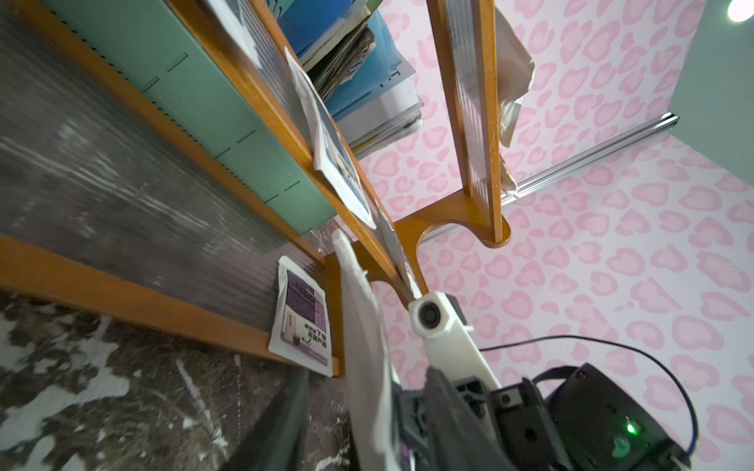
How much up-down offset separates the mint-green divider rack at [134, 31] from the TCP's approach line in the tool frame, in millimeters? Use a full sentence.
In the eye-in-hand camera, the up/down gap between the gripper's aim and the mint-green divider rack at [134, 31] is 127 millimetres up.

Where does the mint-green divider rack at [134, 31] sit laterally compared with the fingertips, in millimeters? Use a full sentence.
Compared with the fingertips, the mint-green divider rack at [134, 31] sits off to the side by 178 millimetres left.

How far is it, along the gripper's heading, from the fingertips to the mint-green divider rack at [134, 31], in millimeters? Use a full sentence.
The approach-axis offset between the TCP and the mint-green divider rack at [134, 31] is 183 millimetres.

